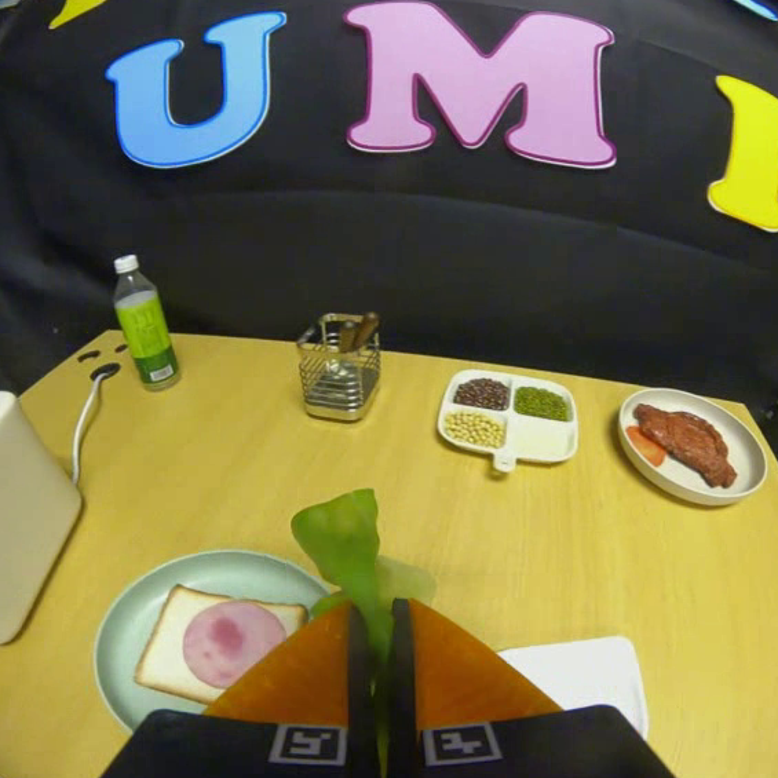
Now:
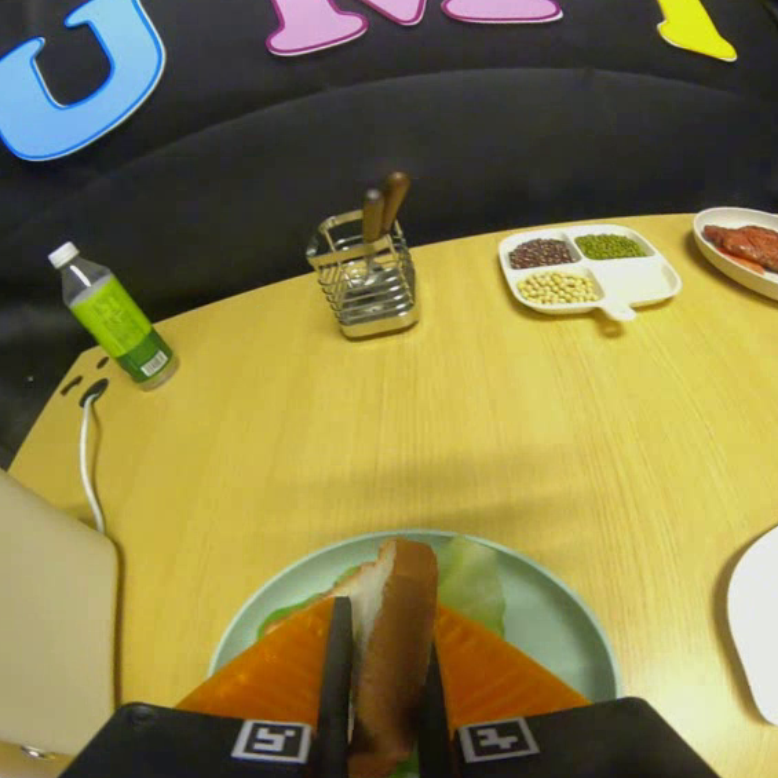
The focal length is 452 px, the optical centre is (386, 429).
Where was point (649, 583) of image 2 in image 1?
hidden
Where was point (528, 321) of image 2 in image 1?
[439, 447]
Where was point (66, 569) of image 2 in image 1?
[41, 501]
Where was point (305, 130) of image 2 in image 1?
[355, 223]
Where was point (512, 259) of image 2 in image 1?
[458, 391]
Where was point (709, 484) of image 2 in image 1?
[492, 603]
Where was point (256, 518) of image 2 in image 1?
[184, 521]
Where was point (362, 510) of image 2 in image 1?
[254, 540]
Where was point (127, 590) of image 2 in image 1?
[76, 537]
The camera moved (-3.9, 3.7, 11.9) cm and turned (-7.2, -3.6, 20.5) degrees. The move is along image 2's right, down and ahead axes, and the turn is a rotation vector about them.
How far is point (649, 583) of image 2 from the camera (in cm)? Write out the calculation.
Match in image 1: hidden, so can't triangulate
Depth by eye ≈ 18.4 cm
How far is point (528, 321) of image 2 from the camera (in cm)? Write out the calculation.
Match in image 1: (439, 447)
Lens distortion: too large to triangulate
Depth by eye ≈ 35.5 cm
